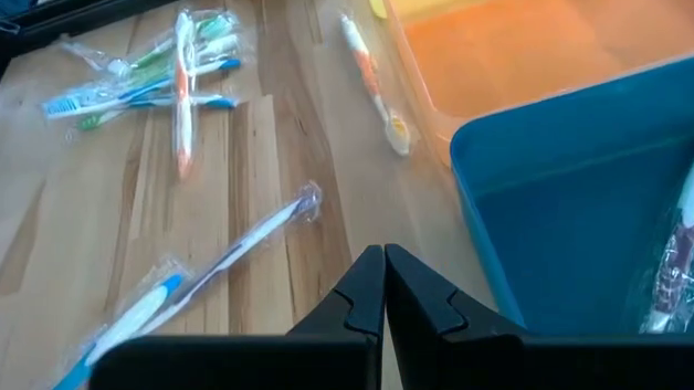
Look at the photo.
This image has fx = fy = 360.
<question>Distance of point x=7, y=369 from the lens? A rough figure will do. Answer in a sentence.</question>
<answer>The camera is 0.25 meters from point x=7, y=369.</answer>
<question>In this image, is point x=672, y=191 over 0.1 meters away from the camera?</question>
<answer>Yes</answer>
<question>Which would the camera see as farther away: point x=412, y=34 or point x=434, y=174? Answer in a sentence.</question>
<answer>Point x=412, y=34 is further away.</answer>
